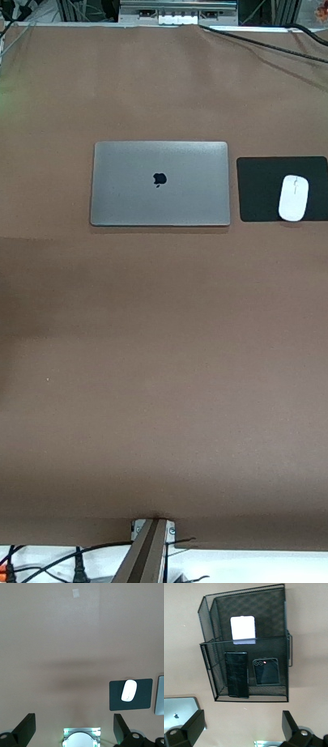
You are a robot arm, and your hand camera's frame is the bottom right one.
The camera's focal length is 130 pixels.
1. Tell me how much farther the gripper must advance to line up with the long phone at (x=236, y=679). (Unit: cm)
That'd be 25.3 centimetres.
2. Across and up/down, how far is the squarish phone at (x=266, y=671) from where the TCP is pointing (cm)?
5.1 centimetres right and 1.7 centimetres up to line up with the squarish phone at (x=266, y=671).
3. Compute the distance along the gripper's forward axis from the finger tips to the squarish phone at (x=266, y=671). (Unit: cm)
Looks like 22.6 centimetres.
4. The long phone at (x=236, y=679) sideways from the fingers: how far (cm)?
Roughly 4.0 centimetres left.
